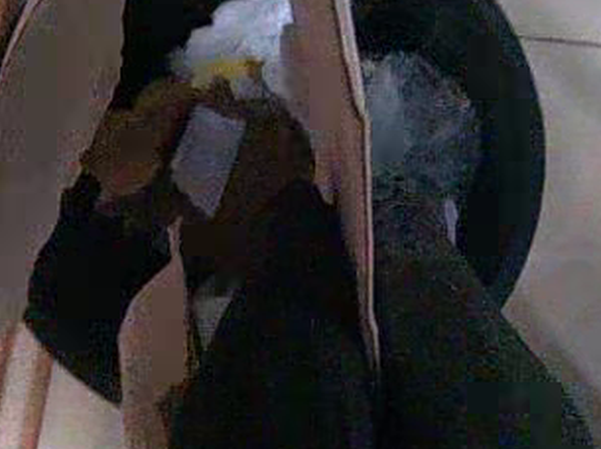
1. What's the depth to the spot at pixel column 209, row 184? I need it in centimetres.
Roughly 48.7 cm.
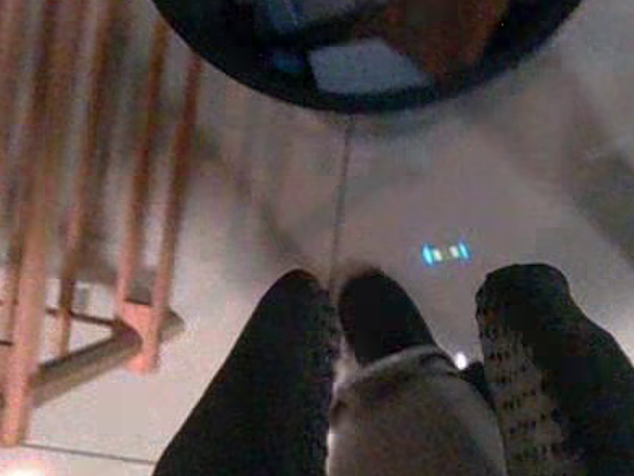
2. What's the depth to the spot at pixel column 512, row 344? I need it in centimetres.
Roughly 8.3 cm.
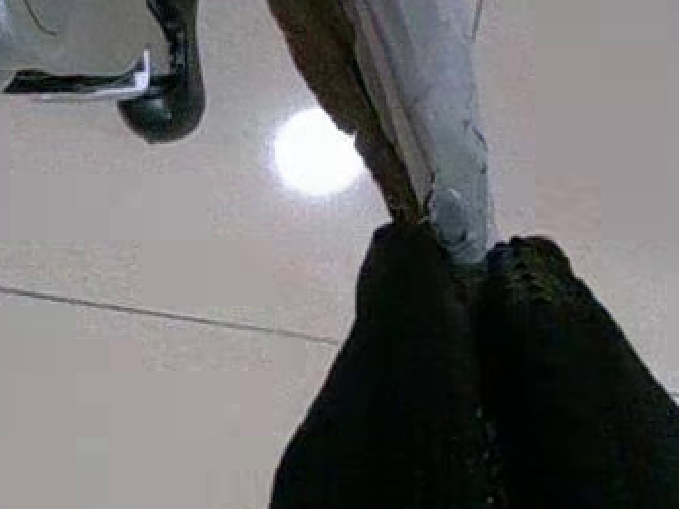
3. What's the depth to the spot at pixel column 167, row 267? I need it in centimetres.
Roughly 62.6 cm.
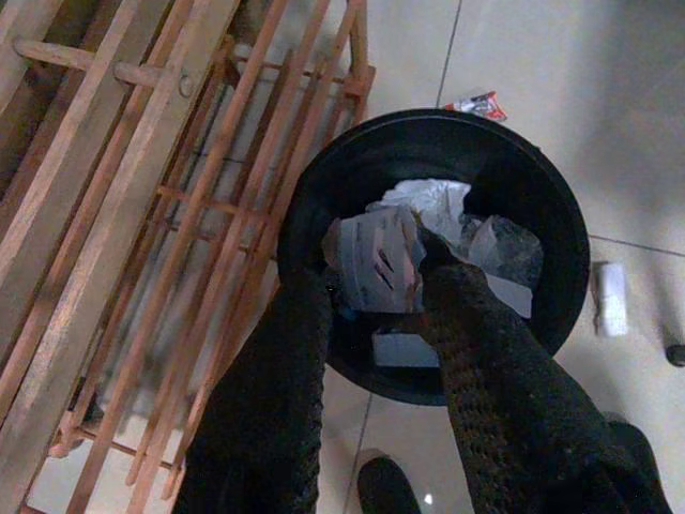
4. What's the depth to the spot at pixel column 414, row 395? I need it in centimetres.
Roughly 36.2 cm.
